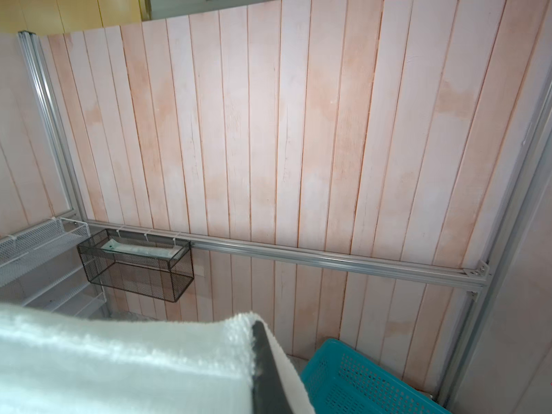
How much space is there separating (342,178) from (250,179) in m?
0.241

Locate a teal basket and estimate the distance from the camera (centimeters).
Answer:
[362,380], 68.8 centimeters

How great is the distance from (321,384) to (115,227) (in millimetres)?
792

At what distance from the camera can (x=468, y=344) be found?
638 mm

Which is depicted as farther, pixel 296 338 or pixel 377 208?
pixel 296 338

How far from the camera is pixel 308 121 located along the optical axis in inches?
22.44

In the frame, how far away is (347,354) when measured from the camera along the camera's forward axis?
0.705 meters

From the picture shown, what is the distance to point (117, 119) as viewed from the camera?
642 mm

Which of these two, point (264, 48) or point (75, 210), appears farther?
point (75, 210)

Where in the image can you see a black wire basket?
(137,265)

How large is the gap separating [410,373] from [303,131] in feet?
2.391

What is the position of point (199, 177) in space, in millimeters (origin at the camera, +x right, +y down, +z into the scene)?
(-232, -82, 668)

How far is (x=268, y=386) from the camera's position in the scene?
63 mm

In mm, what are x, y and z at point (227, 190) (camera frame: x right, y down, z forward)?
(-146, -47, 666)

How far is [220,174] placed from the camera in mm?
653

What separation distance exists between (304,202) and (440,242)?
32.6cm

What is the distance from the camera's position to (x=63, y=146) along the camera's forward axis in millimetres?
690

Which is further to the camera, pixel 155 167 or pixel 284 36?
pixel 155 167

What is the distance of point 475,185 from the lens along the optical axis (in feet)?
1.783
